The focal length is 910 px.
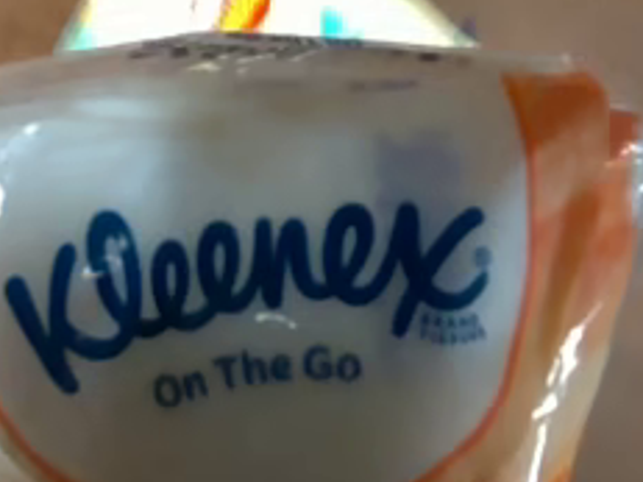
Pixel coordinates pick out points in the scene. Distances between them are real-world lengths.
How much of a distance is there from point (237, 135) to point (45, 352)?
2.0 cm

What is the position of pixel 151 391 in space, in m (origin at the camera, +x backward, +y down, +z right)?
(-0.060, 0.010, -0.011)

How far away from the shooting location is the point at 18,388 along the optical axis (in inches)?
2.40

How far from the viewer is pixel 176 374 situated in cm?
6.0

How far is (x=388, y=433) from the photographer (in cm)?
6.2

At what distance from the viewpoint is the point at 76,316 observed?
59 mm

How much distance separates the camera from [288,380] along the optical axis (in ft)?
0.198

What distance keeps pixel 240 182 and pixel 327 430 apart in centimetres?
1.8

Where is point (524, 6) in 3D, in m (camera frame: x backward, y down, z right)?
(-0.357, -0.091, 0.079)

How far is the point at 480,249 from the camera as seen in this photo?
0.062 m

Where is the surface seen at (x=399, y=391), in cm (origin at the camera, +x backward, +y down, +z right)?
(-6.1, 1.0, 0.5)

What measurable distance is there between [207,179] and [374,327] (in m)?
0.015

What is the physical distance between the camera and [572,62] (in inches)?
14.78

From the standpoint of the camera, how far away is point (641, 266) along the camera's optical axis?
432mm

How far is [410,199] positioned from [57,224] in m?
0.023

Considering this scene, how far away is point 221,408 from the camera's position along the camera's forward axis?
2.37 inches
